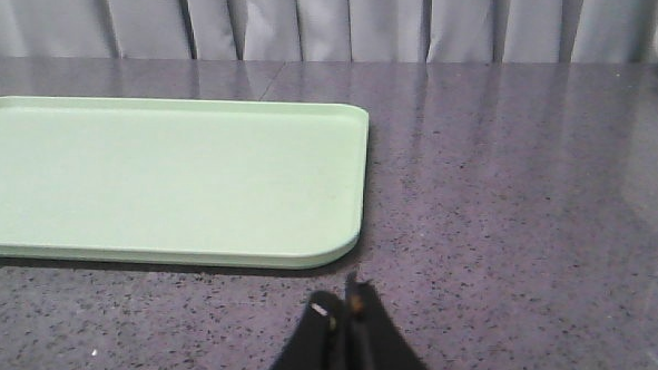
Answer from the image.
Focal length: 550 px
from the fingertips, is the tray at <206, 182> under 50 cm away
Yes.

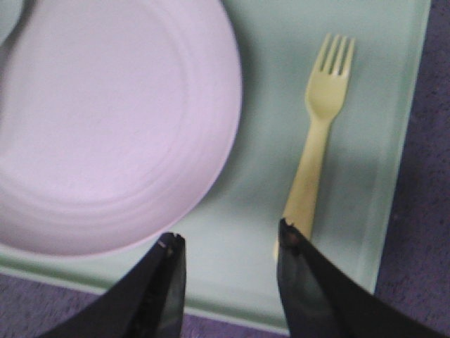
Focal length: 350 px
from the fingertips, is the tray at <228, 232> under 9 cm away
No.

